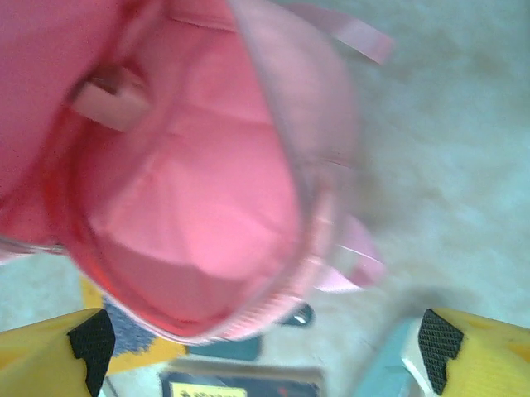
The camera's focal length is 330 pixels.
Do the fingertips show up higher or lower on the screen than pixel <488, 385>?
In the picture, the fingertips appear higher than pixel <488, 385>.
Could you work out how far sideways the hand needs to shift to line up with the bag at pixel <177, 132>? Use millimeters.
Should be 93 mm to the left.
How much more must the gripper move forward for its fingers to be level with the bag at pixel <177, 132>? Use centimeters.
About 27.8 cm, forward only.
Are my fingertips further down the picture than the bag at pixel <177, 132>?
Yes.
